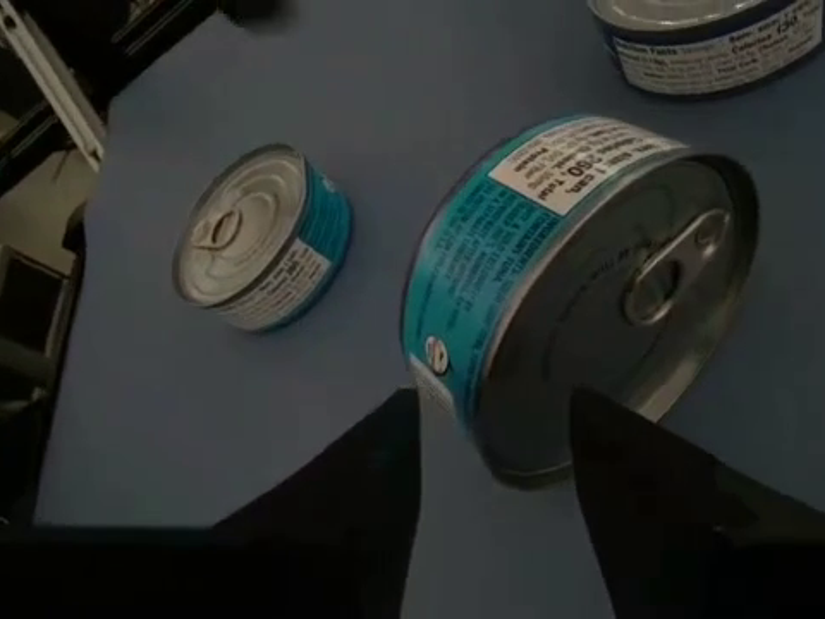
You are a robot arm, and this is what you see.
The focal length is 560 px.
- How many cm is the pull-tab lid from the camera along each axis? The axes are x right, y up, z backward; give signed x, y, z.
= (3.9, -1.4, -12.8)
